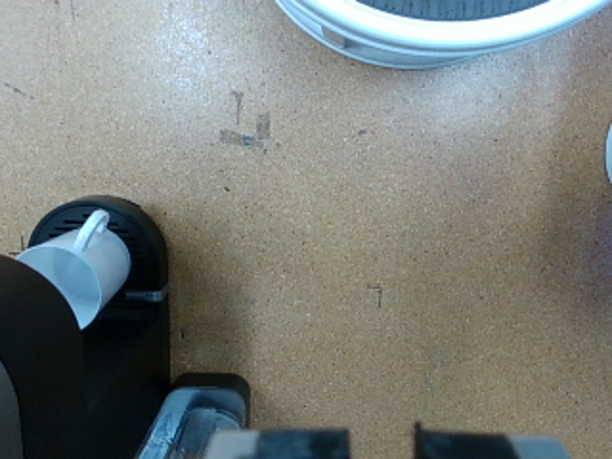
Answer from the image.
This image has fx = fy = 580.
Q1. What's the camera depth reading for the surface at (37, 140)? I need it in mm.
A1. 534

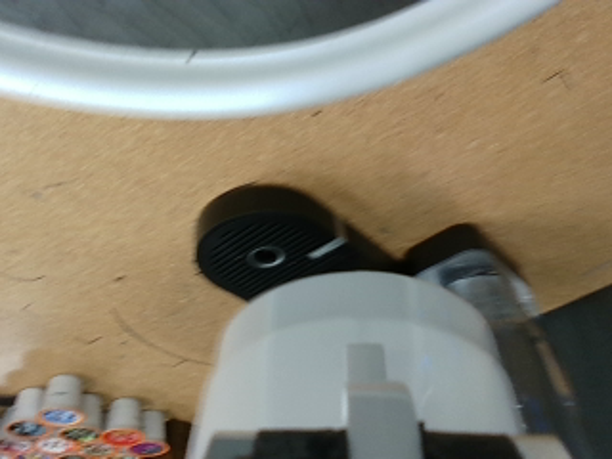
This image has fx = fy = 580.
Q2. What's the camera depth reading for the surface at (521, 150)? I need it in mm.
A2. 463

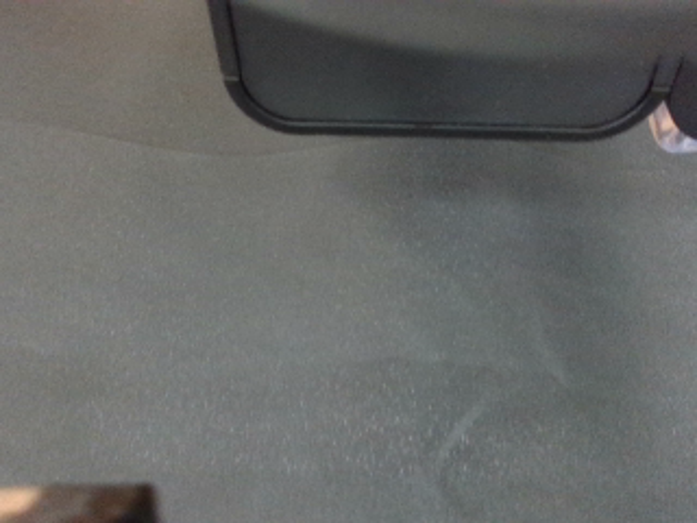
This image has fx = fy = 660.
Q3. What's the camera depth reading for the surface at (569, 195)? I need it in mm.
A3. 323

